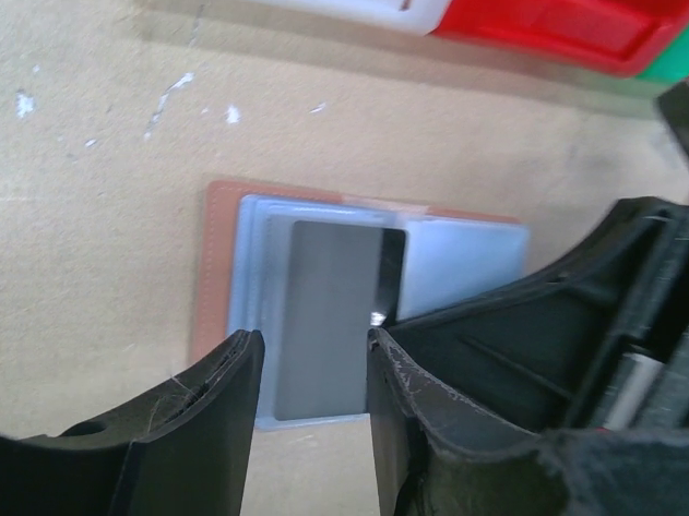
Find the depth of the spot at pixel x=283, y=159.
0.196 m
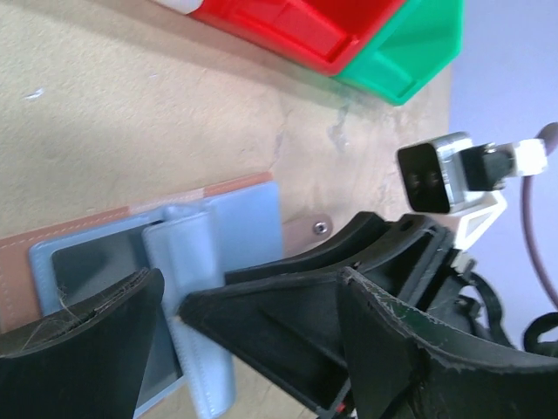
Find the depth of the spot at pixel x=28, y=144.
0.137 m
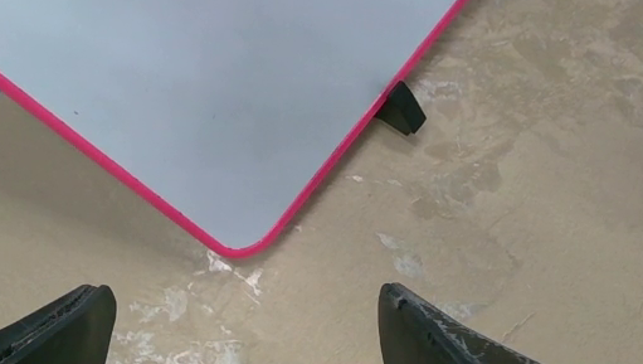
Find the depth of the spot at pixel x=33, y=120.
0.344 m
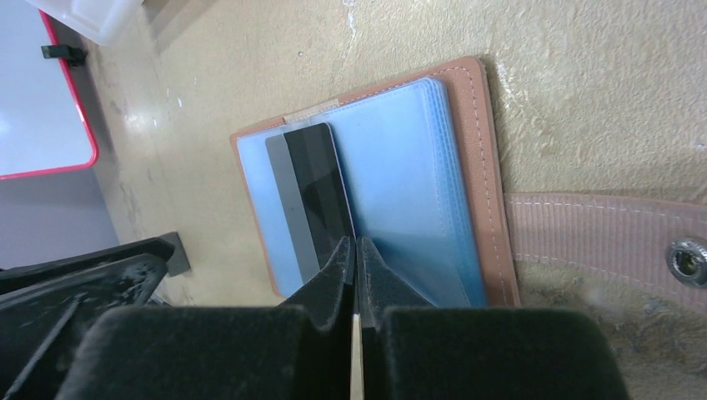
Find the depth of the spot at pixel x=88, y=242.
0.661 m
